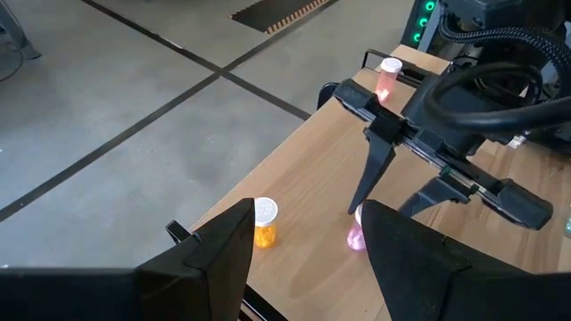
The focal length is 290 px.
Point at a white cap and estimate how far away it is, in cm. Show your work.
Position in the image: (264, 204)
Opposite edges: (266, 197), (266, 226)
Apparent span = 226 − 197 = 29 px
Physical span ≈ 2.6 cm
Depth = focal length × physical span ÷ apparent span = 290 × 2.6 ÷ 29 = 26.0 cm
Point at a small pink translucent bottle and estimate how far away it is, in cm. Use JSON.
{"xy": [391, 65], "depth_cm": 40.4}
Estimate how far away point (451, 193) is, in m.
0.240
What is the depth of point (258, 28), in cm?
255.8
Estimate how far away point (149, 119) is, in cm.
181.4
